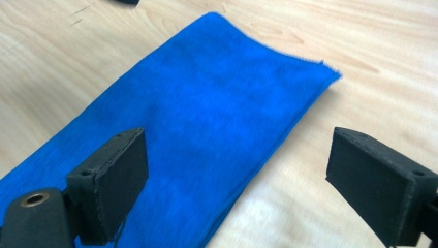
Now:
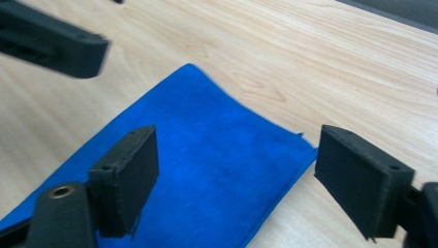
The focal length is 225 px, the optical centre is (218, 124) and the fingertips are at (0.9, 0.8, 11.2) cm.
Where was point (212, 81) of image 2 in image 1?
[233, 25]
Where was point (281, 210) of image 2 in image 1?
[297, 131]
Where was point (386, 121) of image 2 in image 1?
[405, 53]
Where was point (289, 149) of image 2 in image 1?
[309, 77]
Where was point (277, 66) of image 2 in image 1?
[293, 16]
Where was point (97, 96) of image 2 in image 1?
[125, 49]
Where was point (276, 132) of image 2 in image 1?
[296, 64]
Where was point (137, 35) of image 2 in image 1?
out of view
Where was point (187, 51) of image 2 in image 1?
[206, 9]
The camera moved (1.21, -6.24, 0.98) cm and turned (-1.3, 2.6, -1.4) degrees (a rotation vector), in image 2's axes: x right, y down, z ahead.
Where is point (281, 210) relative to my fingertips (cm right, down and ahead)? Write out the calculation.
Same point in image 1: (297, 131)
Lens distortion: small
Without the rotation = (297, 131) rotated by (1.3, -2.6, 1.4) degrees = (286, 128)
Disparity in y = 128 - 210 = -82 px
Pixels from centre = 128 - 124 = 4 px
Depth = (focal length * move down - pixels from centre * move ahead) / disparity = (225 * (-6.24) - 4 * 0.98) / (-82) = (-1404 - 3.92) / (-82) = -1407.92 / (-82) = 17.2 cm
Right of the camera = (x - centre x) * depth / focal length = (281 - 218) * 17.2 / 225 = 4.8 cm
Down from the camera = (y - centre y) * depth / focal length = (210 - 124) * 17.2 / 225 = 6.6 cm
Offset = (right, down, depth) - fingertips = (4.8, 6.6, 17.2) - (0.9, 0.8, 11.2) = (3.9, 5.8, 6.0) cm
Between the fingers? no
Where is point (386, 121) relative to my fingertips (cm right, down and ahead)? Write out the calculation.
Same point in image 1: (405, 53)
Lens distortion: small
Without the rotation = (405, 53) rotated by (1.3, -2.6, 1.4) degrees = (391, 54)
Disparity in y = 54 - 121 = -67 px
Pixels from centre = 54 - 124 = -70 px
Depth = (focal length * move down - pixels from centre * move ahead) / disparity = (225 * (-6.24) - (-70) * 0.98) / (-67) = (-1404 - (-68.6)) / (-67) = -1335.4 / (-67) = 19.9 cm
Right of the camera ≈ 15.1 cm
Down from the camera ≈ -0.3 cm
Offset = (right, down, depth) - fingertips = (15.1, -0.3, 19.9) - (0.9, 0.8, 11.2) = (14.2, -1.1, 8.7) cm
Between the fingers? no
